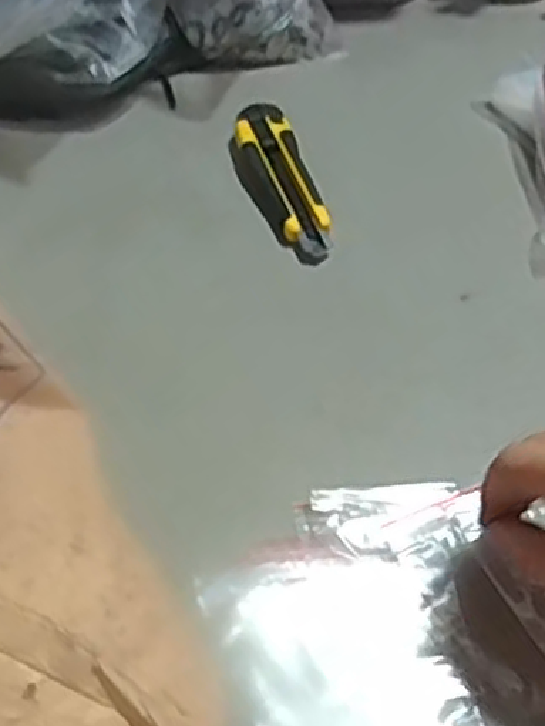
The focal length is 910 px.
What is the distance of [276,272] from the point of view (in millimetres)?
576

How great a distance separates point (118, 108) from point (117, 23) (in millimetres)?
57

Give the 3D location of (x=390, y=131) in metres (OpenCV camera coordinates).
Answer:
(0.083, -0.158, 0.679)

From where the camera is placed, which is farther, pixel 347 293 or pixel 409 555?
pixel 347 293

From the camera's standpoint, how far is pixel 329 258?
0.582 meters

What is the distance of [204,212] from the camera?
2.054 ft

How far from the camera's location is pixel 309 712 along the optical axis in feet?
1.174

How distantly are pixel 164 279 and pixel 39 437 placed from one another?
0.218 meters

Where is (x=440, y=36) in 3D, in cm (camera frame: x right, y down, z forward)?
(13.5, -25.5, 78.5)

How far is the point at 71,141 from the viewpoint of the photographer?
679 mm

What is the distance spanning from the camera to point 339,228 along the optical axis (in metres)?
0.597

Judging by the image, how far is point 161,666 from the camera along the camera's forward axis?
1.073ft

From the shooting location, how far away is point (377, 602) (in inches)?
15.53

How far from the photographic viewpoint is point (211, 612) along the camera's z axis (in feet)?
1.288

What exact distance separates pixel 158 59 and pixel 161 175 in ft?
0.455

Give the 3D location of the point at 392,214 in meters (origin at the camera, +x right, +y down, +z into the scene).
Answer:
(0.077, -0.092, 0.609)

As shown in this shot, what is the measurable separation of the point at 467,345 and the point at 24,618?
1.035ft

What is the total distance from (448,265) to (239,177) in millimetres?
160

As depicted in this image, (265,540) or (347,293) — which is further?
(347,293)

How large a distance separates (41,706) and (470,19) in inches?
27.07
